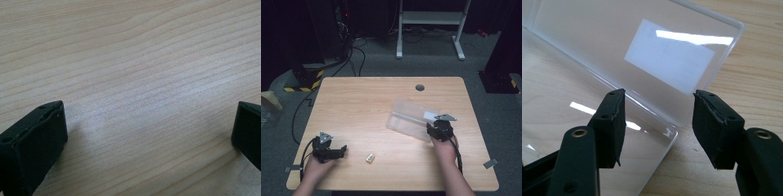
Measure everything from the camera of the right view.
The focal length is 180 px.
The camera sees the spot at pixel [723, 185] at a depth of 11.8 cm.
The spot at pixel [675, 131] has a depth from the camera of 13.5 cm.
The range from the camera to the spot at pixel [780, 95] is 15.7 cm.
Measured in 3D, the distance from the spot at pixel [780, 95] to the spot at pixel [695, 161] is 9.8 cm.
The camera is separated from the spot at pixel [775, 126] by 14.1 cm.
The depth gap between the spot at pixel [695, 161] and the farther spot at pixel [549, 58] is 4.2 cm.
